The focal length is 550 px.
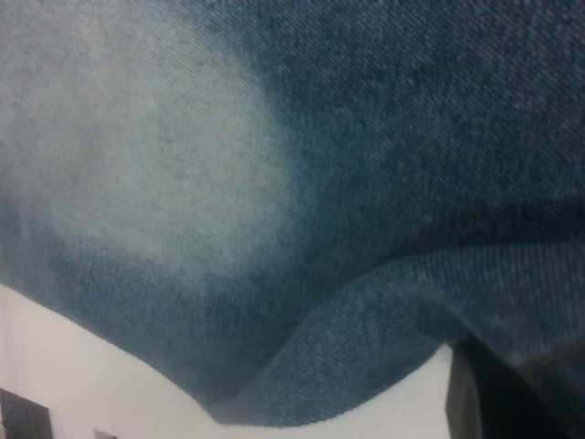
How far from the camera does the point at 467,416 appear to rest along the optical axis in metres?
0.111

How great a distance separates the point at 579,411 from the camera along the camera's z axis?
4.20 inches

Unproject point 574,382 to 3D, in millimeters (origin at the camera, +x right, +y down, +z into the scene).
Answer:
(55, 30, 108)

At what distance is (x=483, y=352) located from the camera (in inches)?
4.45

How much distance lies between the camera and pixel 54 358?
0.272m

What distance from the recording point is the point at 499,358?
110mm

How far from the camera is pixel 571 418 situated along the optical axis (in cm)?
10.8

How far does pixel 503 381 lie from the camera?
10.1 centimetres

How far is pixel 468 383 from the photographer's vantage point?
110mm

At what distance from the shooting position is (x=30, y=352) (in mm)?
282

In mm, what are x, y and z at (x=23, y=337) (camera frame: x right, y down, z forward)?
(-132, 57, 281)
